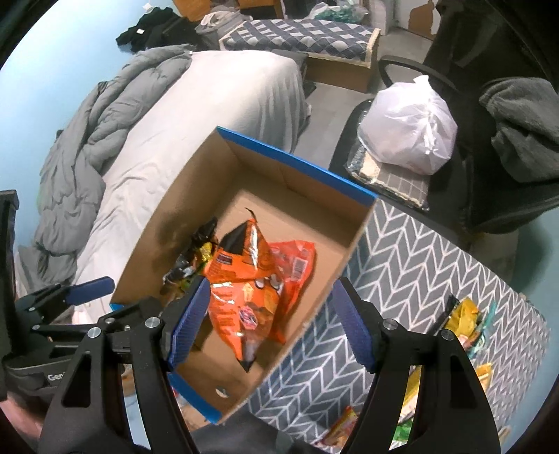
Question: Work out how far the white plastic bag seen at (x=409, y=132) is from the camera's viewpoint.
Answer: approximately 378 millimetres

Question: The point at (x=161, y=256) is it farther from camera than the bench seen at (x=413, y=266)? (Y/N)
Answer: Y

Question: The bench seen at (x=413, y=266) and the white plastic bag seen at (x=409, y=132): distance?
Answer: approximately 317 millimetres

